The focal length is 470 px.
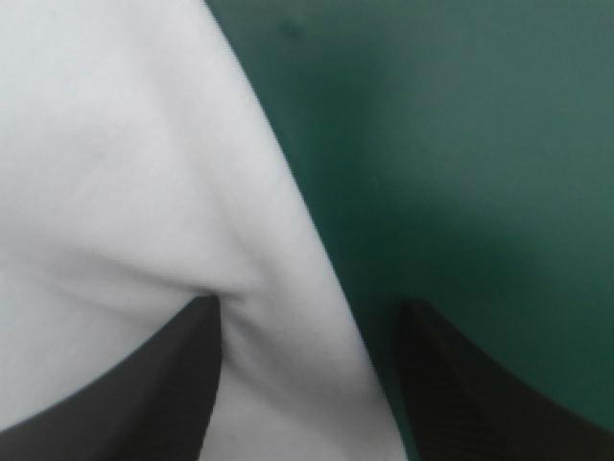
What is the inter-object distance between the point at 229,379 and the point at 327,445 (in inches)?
1.27

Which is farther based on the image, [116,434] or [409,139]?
[409,139]

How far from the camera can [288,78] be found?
10.4cm

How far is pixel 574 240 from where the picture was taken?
0.111 m

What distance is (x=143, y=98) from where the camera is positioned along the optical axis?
0.104 m

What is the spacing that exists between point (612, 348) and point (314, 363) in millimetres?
74

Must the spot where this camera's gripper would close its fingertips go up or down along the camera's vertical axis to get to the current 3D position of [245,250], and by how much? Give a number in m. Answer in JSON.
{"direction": "up", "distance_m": 0.022}

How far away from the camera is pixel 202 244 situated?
112mm

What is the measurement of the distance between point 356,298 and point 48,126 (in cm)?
8.2

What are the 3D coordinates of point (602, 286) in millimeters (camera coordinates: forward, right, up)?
(114, 70, -19)

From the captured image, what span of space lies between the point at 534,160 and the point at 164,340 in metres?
0.088

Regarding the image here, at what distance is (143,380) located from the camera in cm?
8.1

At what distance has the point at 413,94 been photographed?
0.104 meters

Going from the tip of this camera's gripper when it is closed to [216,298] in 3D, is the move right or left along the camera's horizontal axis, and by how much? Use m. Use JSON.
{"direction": "left", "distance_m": 0.023}

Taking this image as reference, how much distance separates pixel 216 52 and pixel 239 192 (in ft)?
0.100

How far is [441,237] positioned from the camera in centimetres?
11.3

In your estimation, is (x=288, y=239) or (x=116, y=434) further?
(x=288, y=239)

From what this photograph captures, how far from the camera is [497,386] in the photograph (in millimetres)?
80

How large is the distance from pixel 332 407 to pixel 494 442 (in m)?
0.065

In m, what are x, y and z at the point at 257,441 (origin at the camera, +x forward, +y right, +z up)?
(0.129, -0.013, -0.063)

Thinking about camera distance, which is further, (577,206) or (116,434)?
(577,206)

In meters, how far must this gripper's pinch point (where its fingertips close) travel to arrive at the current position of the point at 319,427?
0.027

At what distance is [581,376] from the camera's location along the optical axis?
120mm

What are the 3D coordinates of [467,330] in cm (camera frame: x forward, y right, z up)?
(11.9, 4.0, -3.1)

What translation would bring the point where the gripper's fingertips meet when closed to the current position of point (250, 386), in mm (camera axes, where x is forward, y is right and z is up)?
(2, -16, -14)
